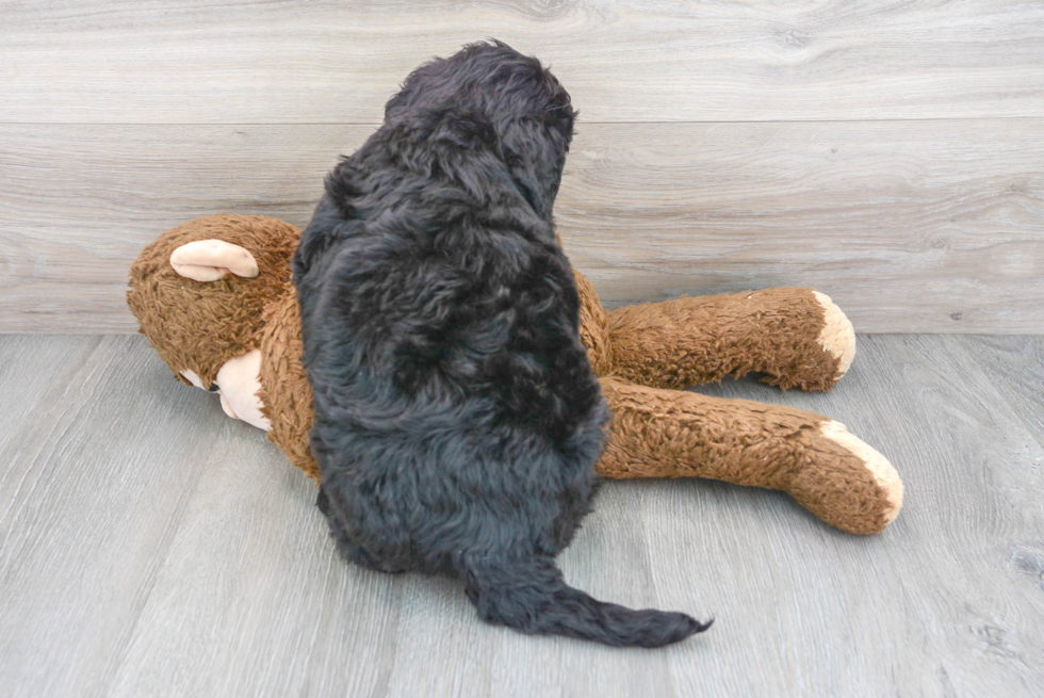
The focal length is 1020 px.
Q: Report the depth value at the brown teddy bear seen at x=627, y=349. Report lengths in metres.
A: The camera is 0.760 m from the brown teddy bear seen at x=627, y=349.
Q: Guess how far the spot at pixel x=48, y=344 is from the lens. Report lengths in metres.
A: 0.865 m.
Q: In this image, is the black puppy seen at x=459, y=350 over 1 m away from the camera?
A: No
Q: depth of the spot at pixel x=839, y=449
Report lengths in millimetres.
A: 651 mm or so.
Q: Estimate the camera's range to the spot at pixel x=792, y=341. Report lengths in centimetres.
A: Looks like 76.9 cm.
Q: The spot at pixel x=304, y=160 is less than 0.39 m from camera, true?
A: No
